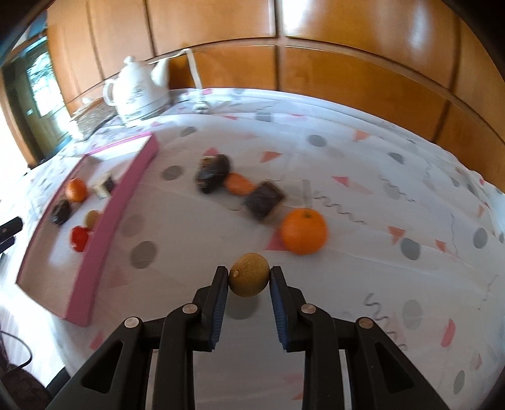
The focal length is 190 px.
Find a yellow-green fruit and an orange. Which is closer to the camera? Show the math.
Yellow-green fruit: at (249, 272), depth ≈ 11.1 cm
Orange: at (304, 229), depth ≈ 14.7 cm
Depths: 11.1 < 14.7
Closer to the camera: yellow-green fruit
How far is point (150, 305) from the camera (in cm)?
13.7
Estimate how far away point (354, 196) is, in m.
0.204
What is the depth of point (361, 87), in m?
0.274
